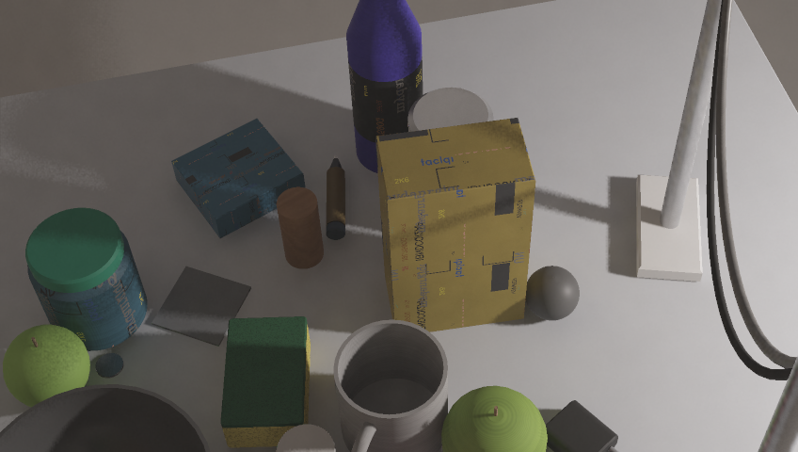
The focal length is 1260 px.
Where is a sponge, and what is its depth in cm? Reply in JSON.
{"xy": [265, 379], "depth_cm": 92.4}
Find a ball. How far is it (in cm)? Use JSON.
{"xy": [551, 293], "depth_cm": 96.1}
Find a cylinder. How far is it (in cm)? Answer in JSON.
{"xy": [300, 227], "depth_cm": 98.6}
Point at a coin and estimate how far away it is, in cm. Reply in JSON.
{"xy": [109, 365], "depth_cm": 97.7}
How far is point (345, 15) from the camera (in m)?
2.54
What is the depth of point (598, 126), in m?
1.11
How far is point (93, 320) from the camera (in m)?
0.95
